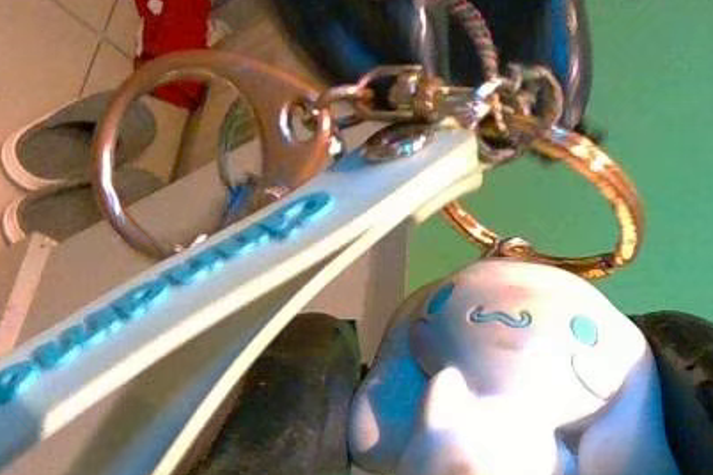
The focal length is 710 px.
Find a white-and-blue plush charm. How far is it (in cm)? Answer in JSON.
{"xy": [506, 399], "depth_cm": 7.7}
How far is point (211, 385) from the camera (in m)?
0.066
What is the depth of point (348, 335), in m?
0.094
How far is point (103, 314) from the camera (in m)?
0.060
